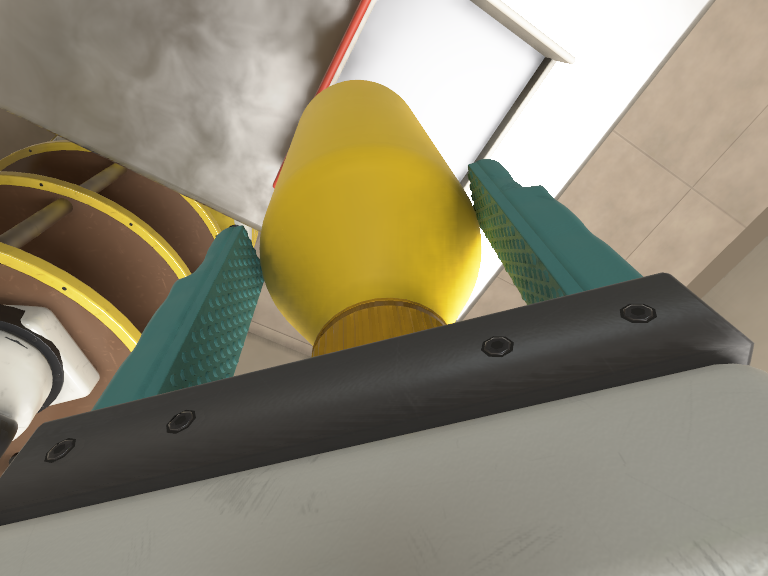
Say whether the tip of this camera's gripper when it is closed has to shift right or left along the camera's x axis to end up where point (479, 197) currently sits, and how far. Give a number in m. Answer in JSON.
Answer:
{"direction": "right", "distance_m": 0.043}

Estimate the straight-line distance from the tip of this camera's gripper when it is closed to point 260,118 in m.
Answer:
0.459

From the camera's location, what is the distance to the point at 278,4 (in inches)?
20.43

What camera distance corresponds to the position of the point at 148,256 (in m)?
0.853

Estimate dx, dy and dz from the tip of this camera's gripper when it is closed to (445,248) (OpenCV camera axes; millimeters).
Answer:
(29, 13, -31)

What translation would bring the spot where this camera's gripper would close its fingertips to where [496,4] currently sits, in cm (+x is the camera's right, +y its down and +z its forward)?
(12.2, -25.8, 28.2)

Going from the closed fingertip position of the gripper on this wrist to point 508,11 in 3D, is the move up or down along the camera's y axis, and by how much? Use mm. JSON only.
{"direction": "up", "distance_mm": 253}

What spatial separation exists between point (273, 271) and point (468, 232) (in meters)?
0.072

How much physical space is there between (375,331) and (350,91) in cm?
20.3

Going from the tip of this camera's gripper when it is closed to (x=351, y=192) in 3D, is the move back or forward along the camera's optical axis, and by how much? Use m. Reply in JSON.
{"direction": "back", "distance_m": 0.032}

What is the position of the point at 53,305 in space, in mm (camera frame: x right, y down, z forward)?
(-454, 24, 638)

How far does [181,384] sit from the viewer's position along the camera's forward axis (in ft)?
0.363

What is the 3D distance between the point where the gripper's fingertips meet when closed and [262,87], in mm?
456

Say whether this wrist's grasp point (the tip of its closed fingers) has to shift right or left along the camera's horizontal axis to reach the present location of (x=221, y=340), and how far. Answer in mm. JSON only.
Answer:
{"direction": "left", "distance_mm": 39}

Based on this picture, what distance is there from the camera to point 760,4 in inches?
51.79

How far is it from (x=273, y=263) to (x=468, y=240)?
70 millimetres

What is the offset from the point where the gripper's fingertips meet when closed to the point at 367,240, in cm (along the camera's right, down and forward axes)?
(0.4, 1.1, -4.2)

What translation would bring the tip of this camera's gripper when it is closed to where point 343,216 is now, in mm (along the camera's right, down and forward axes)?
(-4, 3, -36)

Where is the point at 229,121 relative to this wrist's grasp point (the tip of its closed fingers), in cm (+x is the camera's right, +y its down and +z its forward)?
(-18.3, -18.1, 39.4)

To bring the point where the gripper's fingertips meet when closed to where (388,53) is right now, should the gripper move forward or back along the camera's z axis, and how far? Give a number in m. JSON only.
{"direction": "forward", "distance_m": 0.360}
